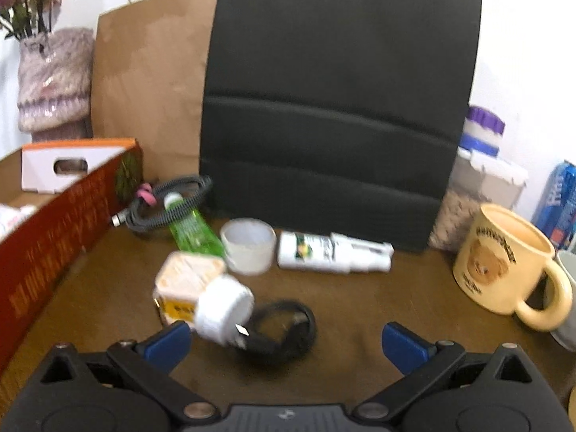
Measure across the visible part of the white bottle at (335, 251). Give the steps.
True size ≈ 3.3 cm
Edges: (334, 272), (337, 234)
Size in pixels = sqrt((337 - 334)^2 + (272 - 234)^2) = 38 px
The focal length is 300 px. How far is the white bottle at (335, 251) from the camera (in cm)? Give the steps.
Depth = focal length * true size / size in pixels = 300 * 3.3 / 38 = 26.1 cm
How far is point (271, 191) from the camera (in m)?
0.298
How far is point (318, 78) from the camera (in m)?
0.238
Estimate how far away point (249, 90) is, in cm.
25.0
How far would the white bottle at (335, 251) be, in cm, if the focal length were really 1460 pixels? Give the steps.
Depth = focal length * true size / size in pixels = 1460 * 3.3 / 38 = 126.8 cm
